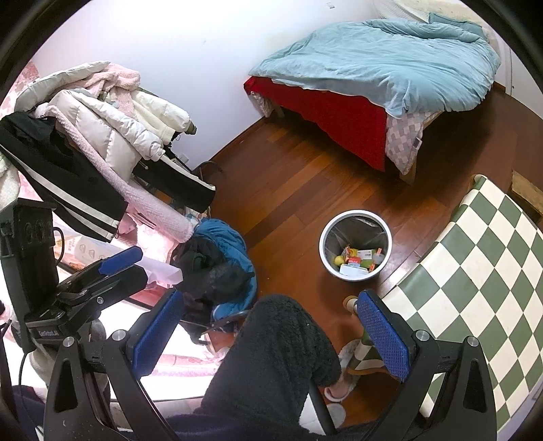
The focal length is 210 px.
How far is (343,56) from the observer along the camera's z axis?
2.699 ft

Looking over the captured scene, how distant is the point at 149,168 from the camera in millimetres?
836

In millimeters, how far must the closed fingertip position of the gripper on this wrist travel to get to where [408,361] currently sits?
91

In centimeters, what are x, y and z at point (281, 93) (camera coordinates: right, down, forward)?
(8.2, -98.5, 129.0)

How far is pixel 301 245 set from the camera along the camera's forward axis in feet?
3.503

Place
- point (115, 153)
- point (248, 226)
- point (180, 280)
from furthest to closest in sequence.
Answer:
1. point (248, 226)
2. point (180, 280)
3. point (115, 153)

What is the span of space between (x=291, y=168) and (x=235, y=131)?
0.842 m

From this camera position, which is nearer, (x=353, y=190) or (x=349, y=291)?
(x=349, y=291)

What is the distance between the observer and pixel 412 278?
37.9cm

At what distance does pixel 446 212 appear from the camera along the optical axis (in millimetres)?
750

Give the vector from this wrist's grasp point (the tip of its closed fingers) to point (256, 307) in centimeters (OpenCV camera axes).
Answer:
(-3.2, 14.2, 33.2)

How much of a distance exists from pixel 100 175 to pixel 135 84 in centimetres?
65.4

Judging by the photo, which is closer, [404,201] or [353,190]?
[404,201]

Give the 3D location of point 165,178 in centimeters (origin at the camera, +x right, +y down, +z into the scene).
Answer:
(-51.5, -25.4, 91.9)

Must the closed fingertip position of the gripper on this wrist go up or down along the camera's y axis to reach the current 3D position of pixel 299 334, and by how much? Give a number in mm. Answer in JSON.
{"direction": "down", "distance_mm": 192}

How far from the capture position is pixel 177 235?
0.858 meters

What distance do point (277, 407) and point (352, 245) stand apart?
677 millimetres

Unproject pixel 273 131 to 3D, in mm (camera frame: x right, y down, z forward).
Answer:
(28, -872, 1726)

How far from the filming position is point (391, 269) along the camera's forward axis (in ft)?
2.599

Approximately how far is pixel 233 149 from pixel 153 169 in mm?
1155

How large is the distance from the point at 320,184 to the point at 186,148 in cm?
128.1

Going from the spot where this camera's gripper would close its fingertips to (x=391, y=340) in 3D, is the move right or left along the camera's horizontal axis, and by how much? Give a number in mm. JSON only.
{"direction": "right", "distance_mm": 51}

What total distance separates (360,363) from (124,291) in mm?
550

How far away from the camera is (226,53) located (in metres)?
1.284

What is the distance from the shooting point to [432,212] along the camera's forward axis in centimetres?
79.4

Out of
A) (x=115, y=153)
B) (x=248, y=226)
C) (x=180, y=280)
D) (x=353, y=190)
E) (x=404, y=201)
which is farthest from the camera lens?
(x=248, y=226)

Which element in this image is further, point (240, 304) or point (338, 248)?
point (240, 304)
